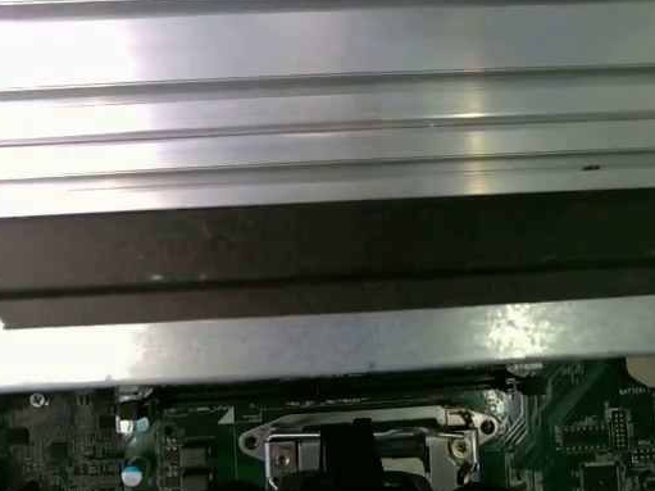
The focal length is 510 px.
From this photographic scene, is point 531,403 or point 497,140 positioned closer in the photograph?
point 531,403

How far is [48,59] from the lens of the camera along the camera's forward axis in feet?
0.739

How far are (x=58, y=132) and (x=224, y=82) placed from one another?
7.9 centimetres

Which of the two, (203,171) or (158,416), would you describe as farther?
(203,171)

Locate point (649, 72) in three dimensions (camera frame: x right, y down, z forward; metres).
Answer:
(0.155, -0.083, 0.246)

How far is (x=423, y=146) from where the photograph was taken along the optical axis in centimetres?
24.0

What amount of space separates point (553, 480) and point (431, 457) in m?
0.053

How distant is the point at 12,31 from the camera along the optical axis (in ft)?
0.735

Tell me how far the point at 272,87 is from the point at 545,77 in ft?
0.425

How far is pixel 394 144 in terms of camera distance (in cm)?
24.0

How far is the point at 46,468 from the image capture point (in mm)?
194

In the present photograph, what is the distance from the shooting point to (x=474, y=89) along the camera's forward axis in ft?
0.789

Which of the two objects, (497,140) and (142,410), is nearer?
(142,410)

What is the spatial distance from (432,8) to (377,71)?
39 mm

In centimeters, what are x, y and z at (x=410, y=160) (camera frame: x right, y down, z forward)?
(3.9, -4.0, 24.2)

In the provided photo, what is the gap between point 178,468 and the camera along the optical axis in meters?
0.195

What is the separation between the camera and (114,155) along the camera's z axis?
0.760 ft
